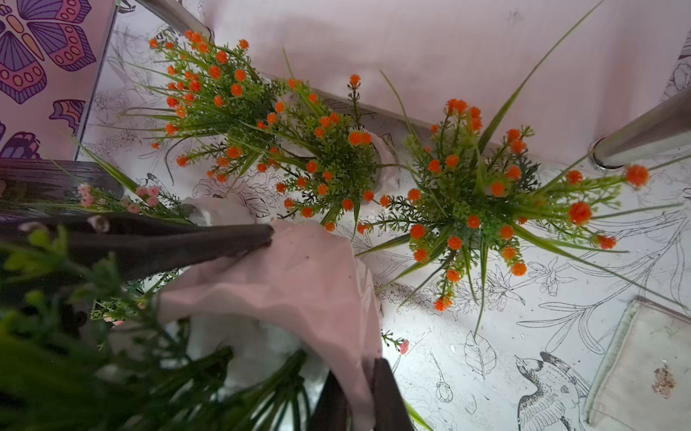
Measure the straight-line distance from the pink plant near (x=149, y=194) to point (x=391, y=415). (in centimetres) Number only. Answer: 29.8
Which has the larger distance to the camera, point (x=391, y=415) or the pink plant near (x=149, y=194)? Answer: pink plant near (x=149, y=194)
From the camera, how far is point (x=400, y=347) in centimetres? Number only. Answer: 34.5
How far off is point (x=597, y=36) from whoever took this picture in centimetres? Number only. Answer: 23.7
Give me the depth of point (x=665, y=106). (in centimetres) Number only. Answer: 16.5
